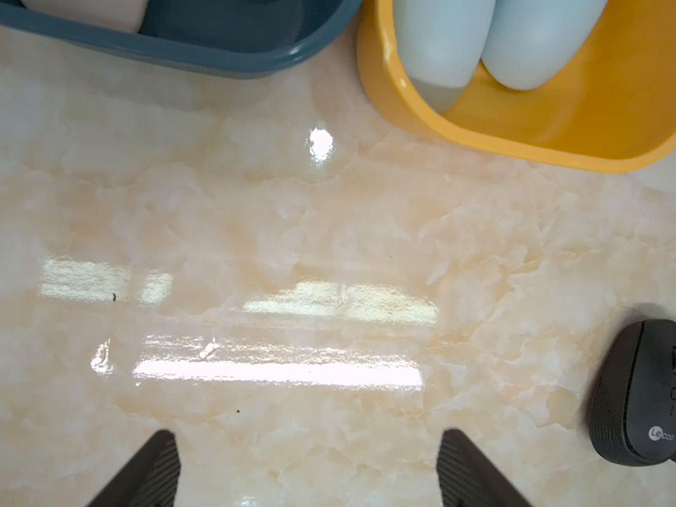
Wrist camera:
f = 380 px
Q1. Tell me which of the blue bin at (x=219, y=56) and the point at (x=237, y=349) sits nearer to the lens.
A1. blue bin at (x=219, y=56)

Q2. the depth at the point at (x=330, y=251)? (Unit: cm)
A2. 21.7

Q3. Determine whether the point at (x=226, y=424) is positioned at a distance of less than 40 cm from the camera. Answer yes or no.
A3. Yes

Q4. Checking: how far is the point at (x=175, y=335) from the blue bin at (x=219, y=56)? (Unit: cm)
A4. 13.9

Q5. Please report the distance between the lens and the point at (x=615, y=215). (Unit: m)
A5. 0.262

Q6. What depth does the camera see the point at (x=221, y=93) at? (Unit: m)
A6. 0.188

